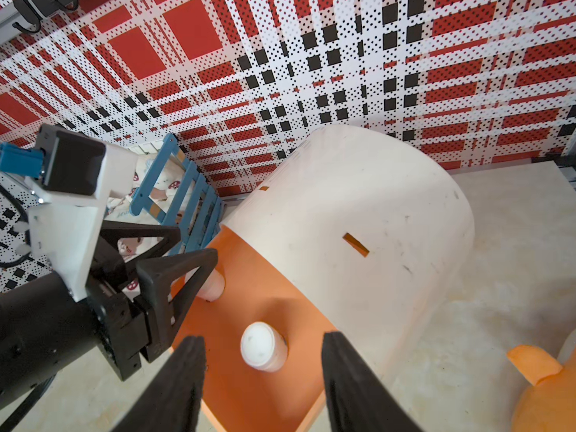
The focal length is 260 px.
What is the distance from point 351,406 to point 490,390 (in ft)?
1.219

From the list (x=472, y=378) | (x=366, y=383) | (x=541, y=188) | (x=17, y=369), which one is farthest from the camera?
(x=541, y=188)

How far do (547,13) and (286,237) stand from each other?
1.401 ft

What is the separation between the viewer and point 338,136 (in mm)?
285

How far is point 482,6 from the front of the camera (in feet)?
1.146

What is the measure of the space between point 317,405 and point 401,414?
0.155 meters

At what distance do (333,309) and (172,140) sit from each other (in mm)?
426

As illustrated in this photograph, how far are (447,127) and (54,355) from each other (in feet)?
1.914

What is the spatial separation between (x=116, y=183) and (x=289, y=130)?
16.46 inches

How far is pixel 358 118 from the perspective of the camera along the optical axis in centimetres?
49.4

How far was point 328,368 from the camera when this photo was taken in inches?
3.68

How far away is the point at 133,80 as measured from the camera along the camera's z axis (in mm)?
450

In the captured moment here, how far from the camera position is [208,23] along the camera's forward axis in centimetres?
37.4

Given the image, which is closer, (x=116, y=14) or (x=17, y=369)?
(x=17, y=369)

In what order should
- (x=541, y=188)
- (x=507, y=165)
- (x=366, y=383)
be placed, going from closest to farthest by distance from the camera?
1. (x=366, y=383)
2. (x=541, y=188)
3. (x=507, y=165)

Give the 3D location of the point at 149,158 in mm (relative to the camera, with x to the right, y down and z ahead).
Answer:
(-262, -101, 462)

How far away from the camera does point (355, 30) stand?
0.380 metres

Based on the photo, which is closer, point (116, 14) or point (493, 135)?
point (116, 14)

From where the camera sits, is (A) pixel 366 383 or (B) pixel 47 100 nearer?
(A) pixel 366 383

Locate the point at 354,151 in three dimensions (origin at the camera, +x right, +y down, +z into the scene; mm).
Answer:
(63, -59, 264)

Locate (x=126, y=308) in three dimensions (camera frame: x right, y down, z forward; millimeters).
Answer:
(-104, 55, 158)

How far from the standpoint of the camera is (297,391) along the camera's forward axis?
0.742ft

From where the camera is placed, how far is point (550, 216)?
16.89 inches
